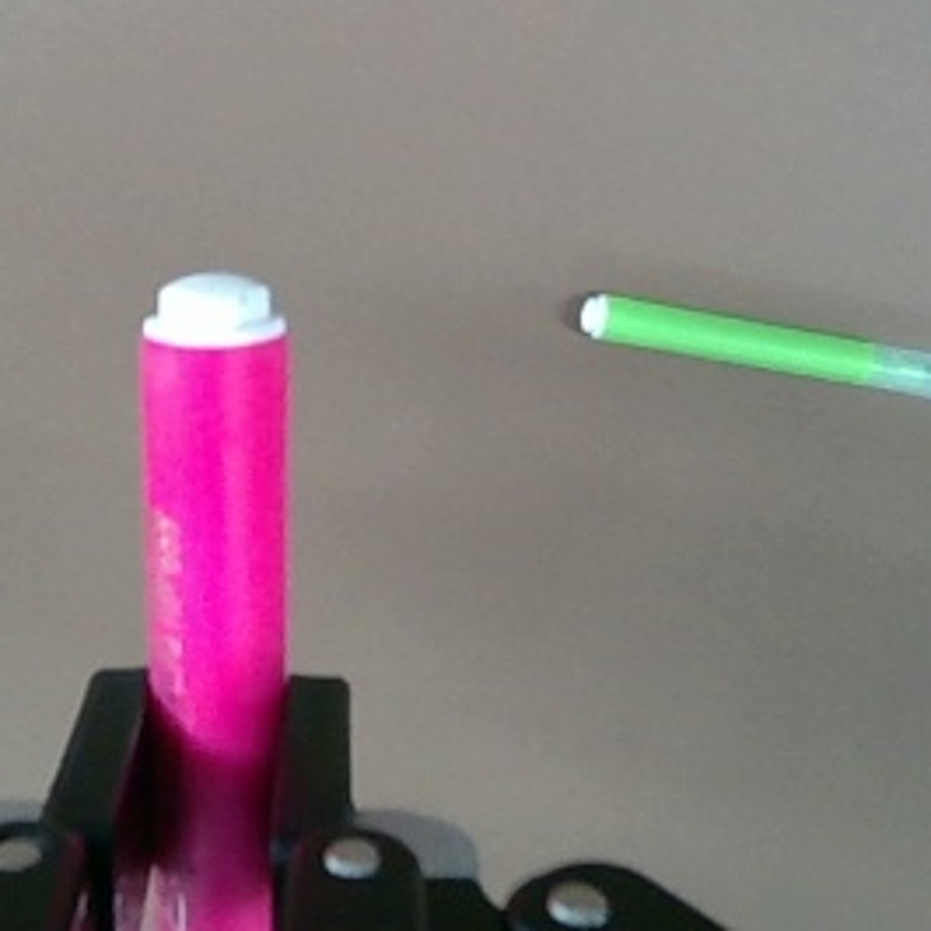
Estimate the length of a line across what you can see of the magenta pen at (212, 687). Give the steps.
Real size ≈ 1.4 cm
Edge pixels: (152, 687), (281, 687)
Apparent size = 281 - 152 = 129 px
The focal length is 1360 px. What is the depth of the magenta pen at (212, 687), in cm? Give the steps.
Depth = focal length · real size / apparent size = 1360 · 1.4 / 129 = 14.8 cm
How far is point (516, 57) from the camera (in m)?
0.45
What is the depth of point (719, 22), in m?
0.45
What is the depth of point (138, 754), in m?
0.14
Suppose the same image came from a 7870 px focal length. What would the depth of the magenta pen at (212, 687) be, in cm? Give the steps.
Depth = focal length · real size / apparent size = 7870 · 1.4 / 129 = 85.4 cm
